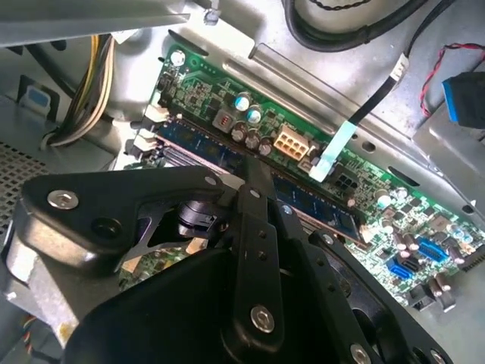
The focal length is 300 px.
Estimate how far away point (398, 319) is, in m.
0.084
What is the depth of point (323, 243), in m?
0.113
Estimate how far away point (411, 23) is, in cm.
15.3
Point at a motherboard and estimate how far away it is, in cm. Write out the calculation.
Position in the image: (408, 240)
Edges: (152, 102), (464, 270)
Span in the image = sqrt((464 - 152)^2 + (270 - 102)^2) = 354 px
Physical span ≈ 24.0 cm
Distance = focal length * physical span / span in the image = 300 * 24.0 / 354 = 20.3 cm
